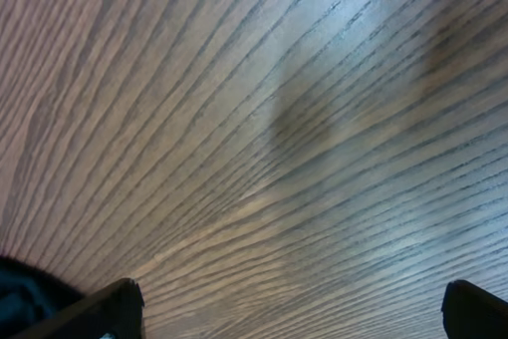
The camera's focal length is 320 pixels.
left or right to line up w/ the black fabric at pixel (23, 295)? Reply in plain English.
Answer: That's left.
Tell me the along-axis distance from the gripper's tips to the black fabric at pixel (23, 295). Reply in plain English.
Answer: Still 15.9 cm.
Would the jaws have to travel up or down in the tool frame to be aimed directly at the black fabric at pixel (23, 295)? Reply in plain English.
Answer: Move down.
